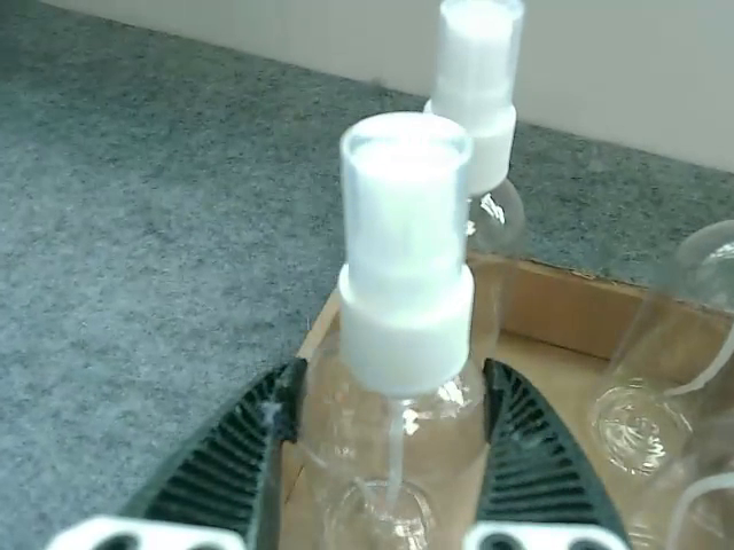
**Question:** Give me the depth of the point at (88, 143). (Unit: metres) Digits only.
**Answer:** 0.323

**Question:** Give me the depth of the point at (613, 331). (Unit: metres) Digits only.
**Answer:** 0.204

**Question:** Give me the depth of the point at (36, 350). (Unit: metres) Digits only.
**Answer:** 0.219

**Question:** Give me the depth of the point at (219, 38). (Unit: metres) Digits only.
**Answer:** 0.415

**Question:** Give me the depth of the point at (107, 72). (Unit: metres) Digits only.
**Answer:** 0.385

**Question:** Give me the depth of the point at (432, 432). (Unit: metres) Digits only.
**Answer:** 0.101

